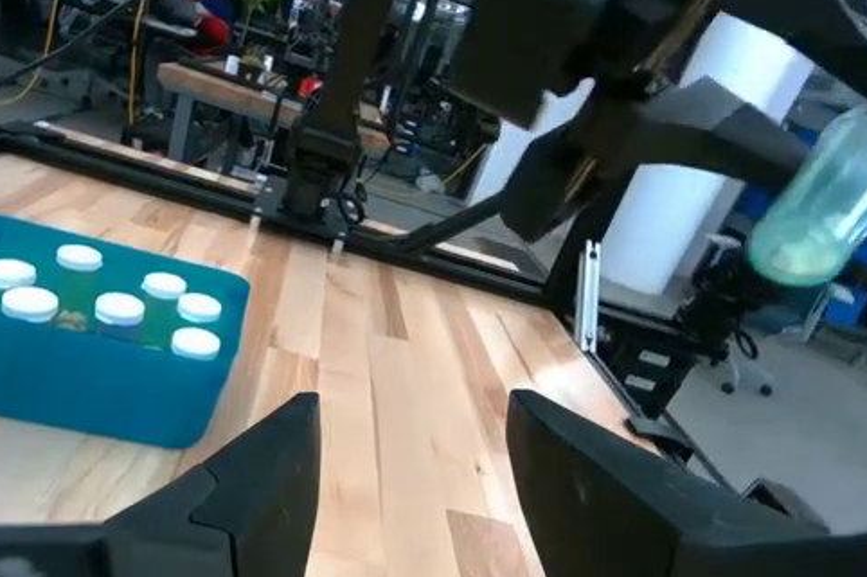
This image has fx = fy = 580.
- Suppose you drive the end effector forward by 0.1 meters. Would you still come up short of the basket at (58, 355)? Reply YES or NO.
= YES.
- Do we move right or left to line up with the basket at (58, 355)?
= left
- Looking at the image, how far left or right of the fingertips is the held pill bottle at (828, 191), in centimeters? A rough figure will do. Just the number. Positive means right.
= +14
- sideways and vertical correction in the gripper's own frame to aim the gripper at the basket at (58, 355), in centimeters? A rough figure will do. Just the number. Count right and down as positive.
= -17, +7
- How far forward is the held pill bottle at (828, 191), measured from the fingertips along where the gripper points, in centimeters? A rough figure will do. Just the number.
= 10
